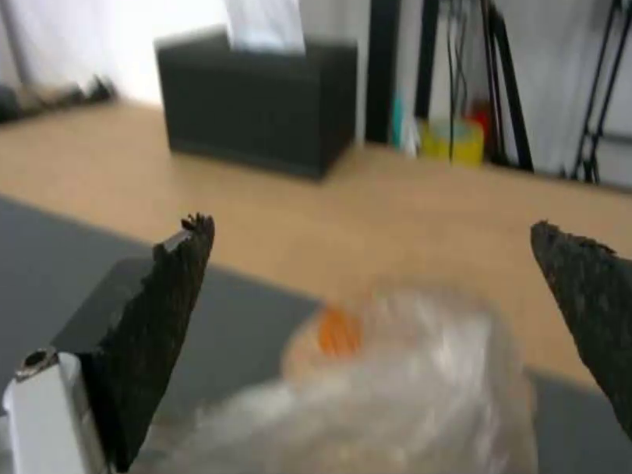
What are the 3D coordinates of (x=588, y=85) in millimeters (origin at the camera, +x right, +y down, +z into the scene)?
(1642, -683, 2151)

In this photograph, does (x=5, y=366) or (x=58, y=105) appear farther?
(x=58, y=105)

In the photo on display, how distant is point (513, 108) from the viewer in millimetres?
1855

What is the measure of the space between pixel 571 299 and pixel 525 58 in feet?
8.621

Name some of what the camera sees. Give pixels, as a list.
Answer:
- bag (409, 394)

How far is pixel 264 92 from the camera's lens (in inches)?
15.22

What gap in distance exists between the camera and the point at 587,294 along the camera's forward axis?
9.4cm

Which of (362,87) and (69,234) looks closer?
(69,234)

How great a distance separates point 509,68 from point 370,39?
1602mm

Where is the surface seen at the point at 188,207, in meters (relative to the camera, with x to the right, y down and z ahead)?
(-0.117, -0.020, 0.361)

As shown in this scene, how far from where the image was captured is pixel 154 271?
9.3 cm

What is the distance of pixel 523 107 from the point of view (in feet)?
7.710

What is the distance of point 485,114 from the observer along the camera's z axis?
2307 millimetres

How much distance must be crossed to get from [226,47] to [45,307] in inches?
10.13

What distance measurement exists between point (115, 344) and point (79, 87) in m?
0.727

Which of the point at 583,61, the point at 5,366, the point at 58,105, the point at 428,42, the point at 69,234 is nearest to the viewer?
the point at 5,366

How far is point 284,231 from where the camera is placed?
330mm

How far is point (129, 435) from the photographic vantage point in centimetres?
8.1
